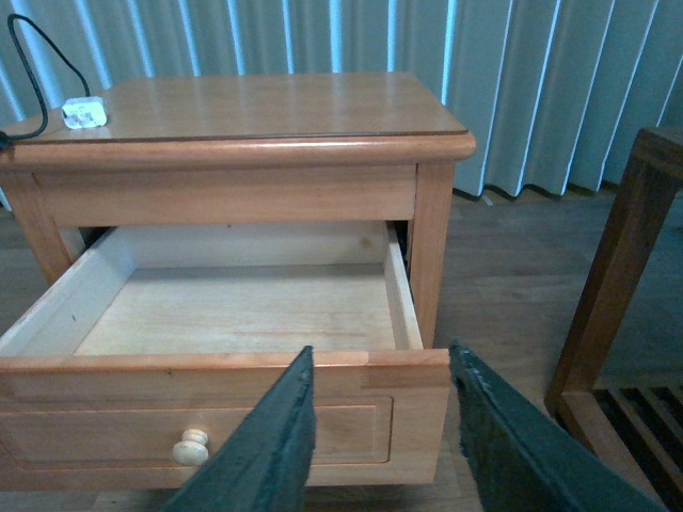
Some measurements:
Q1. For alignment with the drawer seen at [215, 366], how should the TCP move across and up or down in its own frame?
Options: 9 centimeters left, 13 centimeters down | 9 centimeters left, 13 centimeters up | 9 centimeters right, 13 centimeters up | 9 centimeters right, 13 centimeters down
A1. 9 centimeters left, 13 centimeters down

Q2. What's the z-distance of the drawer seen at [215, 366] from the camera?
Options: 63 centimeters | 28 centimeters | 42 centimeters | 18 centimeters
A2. 28 centimeters

